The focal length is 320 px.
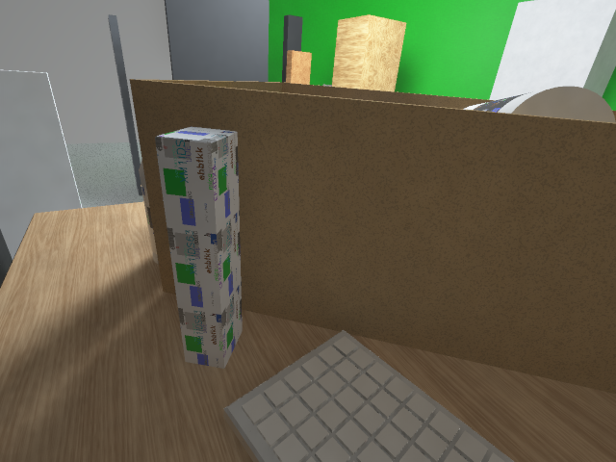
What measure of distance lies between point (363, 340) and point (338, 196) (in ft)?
0.494

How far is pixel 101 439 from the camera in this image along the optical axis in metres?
0.216

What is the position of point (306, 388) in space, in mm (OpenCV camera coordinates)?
(-1, 123, 247)

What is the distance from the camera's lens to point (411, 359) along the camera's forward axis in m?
0.298

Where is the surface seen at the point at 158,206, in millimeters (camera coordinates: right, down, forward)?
(-148, -24, 313)

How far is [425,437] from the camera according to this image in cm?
21.6

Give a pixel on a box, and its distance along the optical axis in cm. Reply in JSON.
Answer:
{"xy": [203, 238], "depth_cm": 21.9}

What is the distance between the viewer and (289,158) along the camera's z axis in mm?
261

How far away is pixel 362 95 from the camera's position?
1.918 ft

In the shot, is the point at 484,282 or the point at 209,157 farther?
the point at 484,282

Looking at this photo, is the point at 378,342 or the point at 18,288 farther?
the point at 18,288

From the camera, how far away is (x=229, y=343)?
0.278m

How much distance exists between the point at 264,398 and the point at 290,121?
0.211 m

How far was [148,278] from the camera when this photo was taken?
0.381 m

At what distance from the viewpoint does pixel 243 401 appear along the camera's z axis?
23.3 cm

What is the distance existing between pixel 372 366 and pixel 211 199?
19.2cm

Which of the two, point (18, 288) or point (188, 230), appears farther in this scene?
point (18, 288)

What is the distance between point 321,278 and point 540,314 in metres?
0.188
